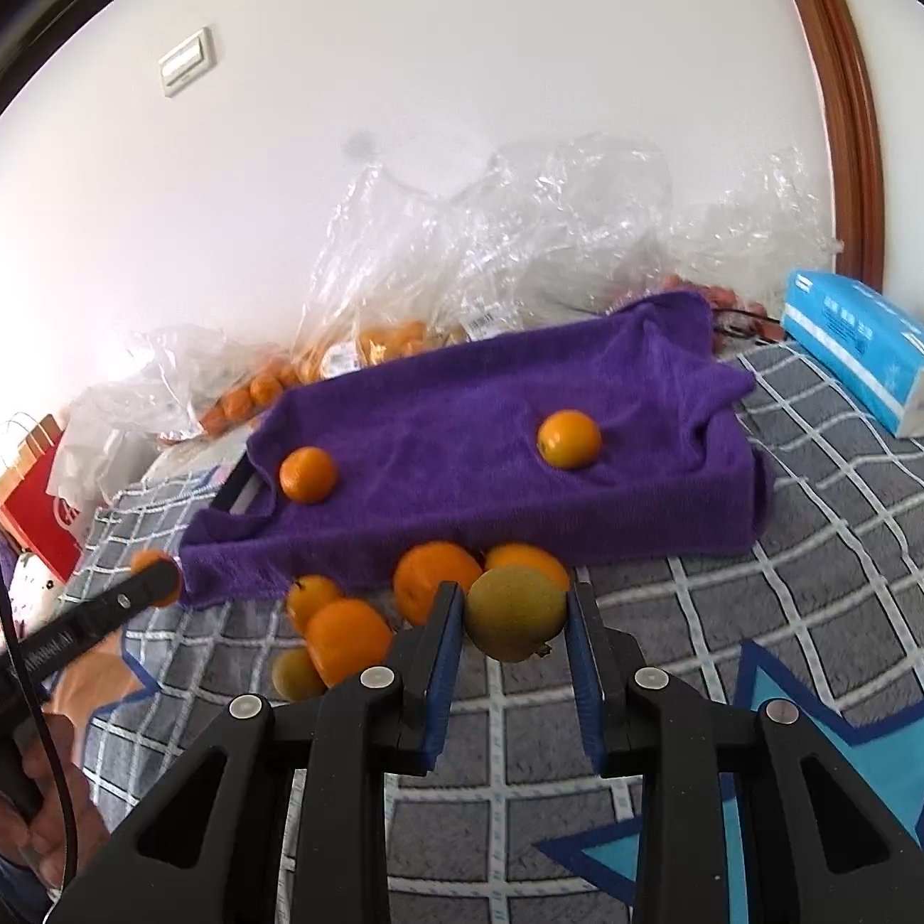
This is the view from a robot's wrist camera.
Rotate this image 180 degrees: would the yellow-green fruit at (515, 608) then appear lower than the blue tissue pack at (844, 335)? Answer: no
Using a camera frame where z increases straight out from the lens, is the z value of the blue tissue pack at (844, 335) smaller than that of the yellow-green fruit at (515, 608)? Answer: no
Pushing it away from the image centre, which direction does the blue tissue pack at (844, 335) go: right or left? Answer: right
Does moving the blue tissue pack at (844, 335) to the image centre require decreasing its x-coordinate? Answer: yes
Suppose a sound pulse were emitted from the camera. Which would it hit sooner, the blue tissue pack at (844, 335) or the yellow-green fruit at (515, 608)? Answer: the yellow-green fruit
